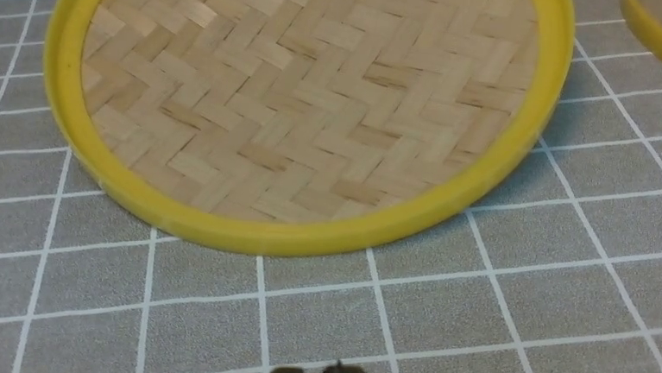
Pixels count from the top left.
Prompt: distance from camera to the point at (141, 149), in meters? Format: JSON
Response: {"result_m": 0.370}

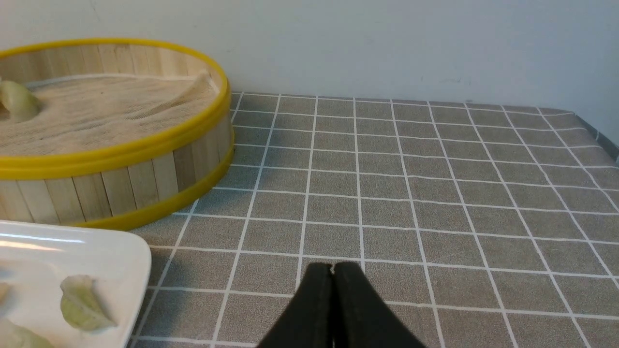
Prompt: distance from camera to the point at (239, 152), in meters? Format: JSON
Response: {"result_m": 0.461}

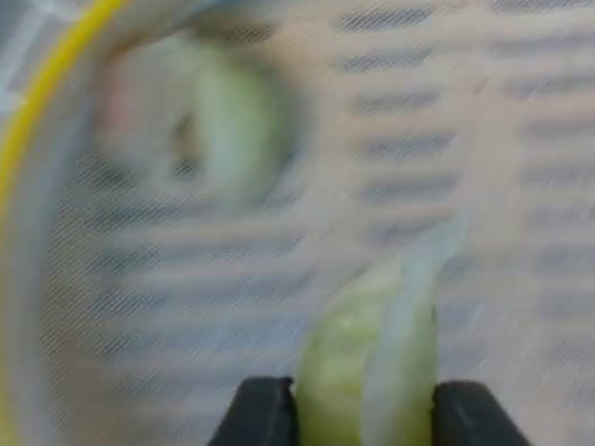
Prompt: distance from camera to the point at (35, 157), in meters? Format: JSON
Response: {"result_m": 0.295}

